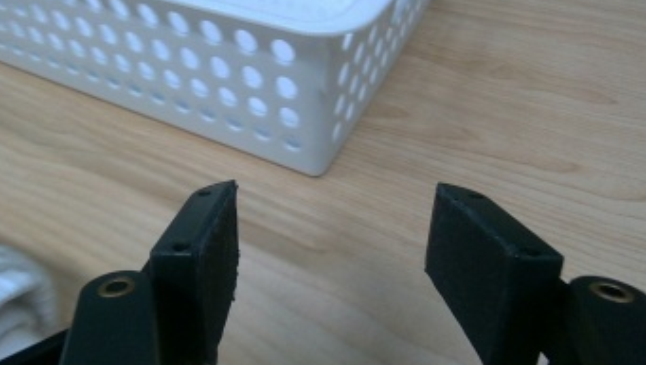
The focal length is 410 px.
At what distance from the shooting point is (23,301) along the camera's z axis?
122 millimetres

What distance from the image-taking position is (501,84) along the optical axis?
9.41 inches

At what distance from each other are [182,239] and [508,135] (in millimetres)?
188

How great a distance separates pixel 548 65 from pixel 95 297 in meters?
0.27

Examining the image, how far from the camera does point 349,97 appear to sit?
178 millimetres

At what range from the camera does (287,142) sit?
180mm

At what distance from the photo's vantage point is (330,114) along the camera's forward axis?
163 millimetres

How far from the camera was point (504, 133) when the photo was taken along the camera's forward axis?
215mm

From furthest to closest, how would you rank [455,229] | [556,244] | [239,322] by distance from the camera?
1. [556,244]
2. [239,322]
3. [455,229]

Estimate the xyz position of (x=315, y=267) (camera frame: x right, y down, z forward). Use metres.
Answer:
(-0.003, 0.035, 0.166)

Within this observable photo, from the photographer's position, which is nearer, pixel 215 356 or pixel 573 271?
pixel 215 356

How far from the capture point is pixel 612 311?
6.4 centimetres

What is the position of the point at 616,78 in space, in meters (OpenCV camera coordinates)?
(0.163, -0.058, 0.243)

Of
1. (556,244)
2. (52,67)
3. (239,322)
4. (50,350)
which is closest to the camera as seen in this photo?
(50,350)

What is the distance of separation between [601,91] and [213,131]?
0.686 feet

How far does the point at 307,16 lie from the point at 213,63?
0.447 ft

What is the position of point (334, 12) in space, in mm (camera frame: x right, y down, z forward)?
(7, -114, 281)

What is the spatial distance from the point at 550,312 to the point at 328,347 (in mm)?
90

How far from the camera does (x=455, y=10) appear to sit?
0.940ft

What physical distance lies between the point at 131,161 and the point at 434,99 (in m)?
0.16

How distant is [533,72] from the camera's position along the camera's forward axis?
246 millimetres

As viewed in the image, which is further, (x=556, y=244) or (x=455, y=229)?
(x=556, y=244)

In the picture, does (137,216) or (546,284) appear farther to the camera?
(137,216)
